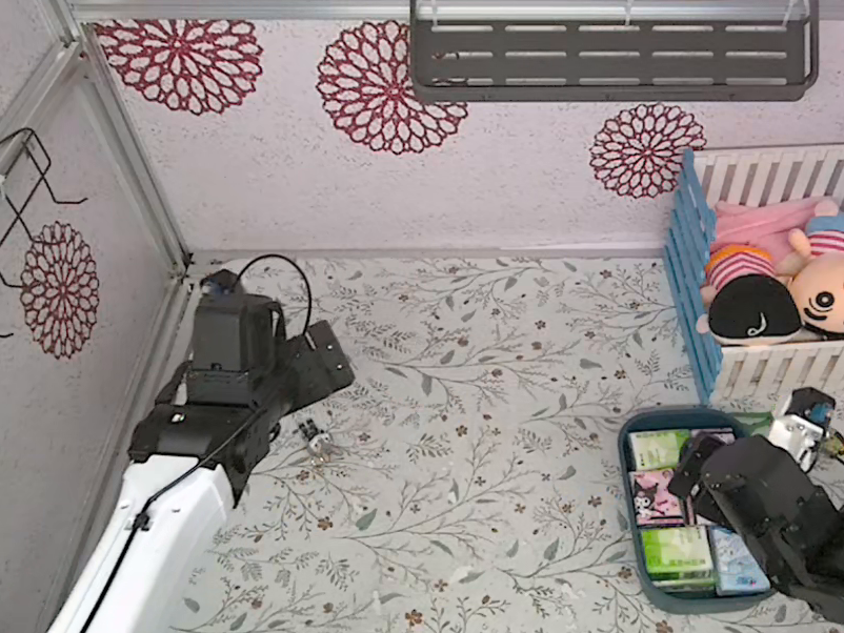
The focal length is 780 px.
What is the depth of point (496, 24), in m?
0.956
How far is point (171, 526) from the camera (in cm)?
50.0
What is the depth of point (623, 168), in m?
1.180
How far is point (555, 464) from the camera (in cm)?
100.8
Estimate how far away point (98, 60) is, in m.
1.004
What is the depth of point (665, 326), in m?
1.155
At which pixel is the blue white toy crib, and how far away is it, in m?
(711, 176), 1.098 m
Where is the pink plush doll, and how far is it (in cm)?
(747, 303), 103.0 cm
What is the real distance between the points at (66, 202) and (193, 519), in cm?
56.9
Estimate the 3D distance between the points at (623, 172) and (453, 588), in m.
0.651
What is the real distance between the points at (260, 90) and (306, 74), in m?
0.071
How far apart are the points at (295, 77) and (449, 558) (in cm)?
65.7
